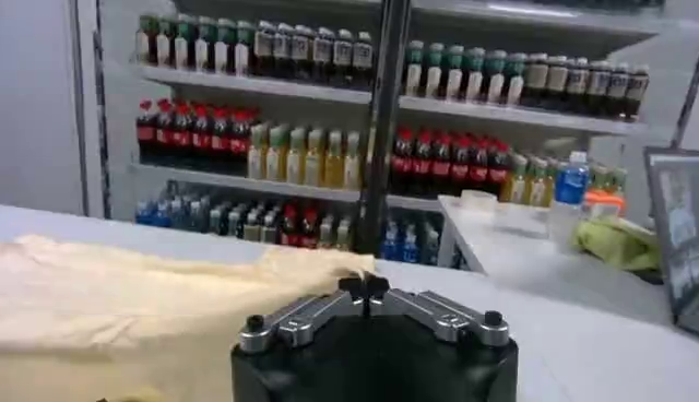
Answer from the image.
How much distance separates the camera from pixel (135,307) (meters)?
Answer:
0.40
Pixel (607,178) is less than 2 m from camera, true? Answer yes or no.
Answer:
yes
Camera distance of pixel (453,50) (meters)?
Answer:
1.27
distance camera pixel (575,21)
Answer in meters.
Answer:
1.22
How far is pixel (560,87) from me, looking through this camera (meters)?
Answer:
1.26
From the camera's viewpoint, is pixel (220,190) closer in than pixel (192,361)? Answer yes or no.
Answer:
no
